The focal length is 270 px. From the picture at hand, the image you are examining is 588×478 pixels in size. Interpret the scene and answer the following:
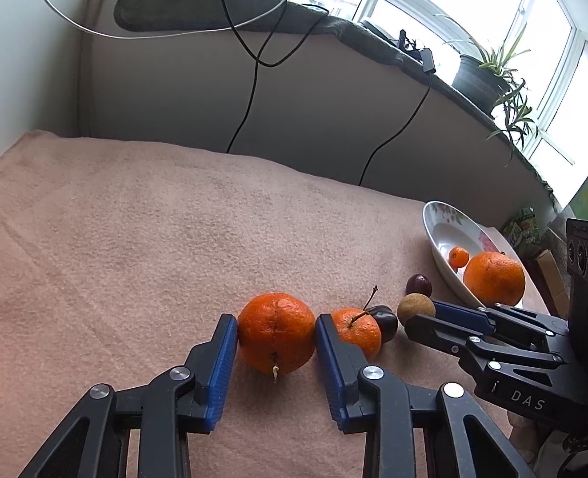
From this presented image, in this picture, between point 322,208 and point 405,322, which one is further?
point 322,208

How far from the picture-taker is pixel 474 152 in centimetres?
50.7

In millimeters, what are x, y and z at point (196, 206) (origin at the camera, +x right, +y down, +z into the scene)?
(-74, -25, 199)

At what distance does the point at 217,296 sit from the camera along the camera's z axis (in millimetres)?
153

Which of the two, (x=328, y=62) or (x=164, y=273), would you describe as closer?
(x=164, y=273)

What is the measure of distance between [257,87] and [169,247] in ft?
0.94

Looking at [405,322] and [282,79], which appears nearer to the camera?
[405,322]

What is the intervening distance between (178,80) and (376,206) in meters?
0.31

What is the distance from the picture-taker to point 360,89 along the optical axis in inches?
14.69

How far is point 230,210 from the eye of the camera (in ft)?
0.68

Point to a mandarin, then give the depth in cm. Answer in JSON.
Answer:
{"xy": [276, 339], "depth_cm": 11.0}

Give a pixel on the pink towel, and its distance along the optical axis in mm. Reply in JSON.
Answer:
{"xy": [147, 244], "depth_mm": 158}

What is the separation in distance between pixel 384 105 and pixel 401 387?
1.448ft

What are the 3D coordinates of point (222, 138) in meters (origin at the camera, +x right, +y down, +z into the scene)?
(-0.106, -0.153, 0.385)

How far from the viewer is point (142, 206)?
7.00 inches

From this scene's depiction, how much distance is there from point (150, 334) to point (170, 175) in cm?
14.3

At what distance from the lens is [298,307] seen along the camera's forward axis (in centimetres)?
12.0

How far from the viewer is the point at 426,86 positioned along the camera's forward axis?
385 millimetres

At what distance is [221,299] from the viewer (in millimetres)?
154
